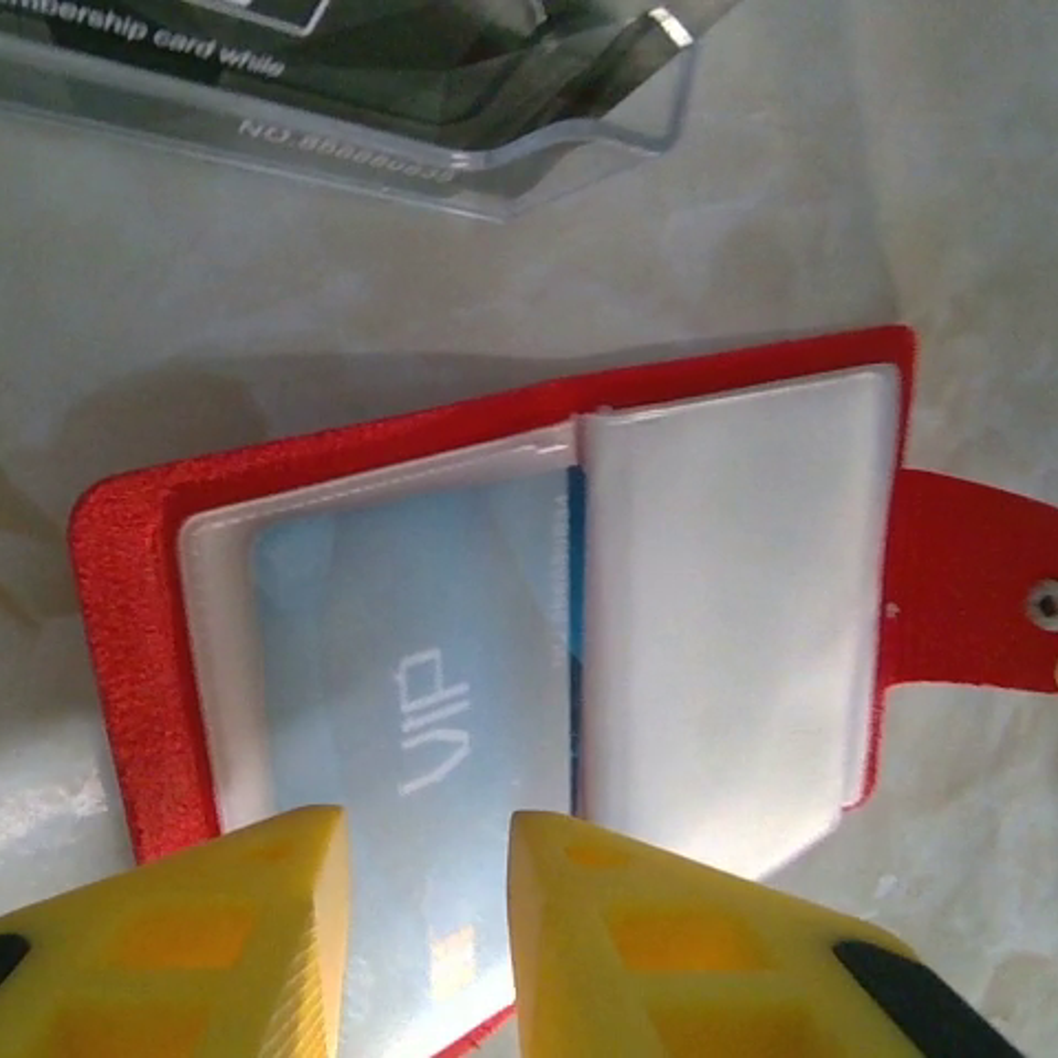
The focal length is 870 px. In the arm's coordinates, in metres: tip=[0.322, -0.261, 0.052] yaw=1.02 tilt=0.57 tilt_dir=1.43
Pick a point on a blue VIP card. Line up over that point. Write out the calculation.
Blue VIP card: pixel (419, 638)
Spot straight below the gripper: (338, 762)
Gap right in the image ≈ 0.013 m
Gap up in the image ≈ 0.014 m
Image right, in the arm's axes = (cos(yaw), sin(yaw)) = (cos(1.02), sin(1.02)) = (0.523, 0.852)
Image up, in the arm's axes = (-sin(yaw), cos(yaw)) = (-0.852, 0.523)
Move = gap right × image right + gap up × image up = 0.013 × (0.523, 0.852) + 0.014 × (-0.852, 0.523) = (-0.005, 0.018) m
New position = tip + move = (0.322, -0.261) + (-0.005, 0.018) = (0.317, -0.243) m
Length of the move = √((-0.005)² + 0.018²) = 0.019 m
Lined up before the move (within 0.02 m)? 0.019 < 0.02, so yes
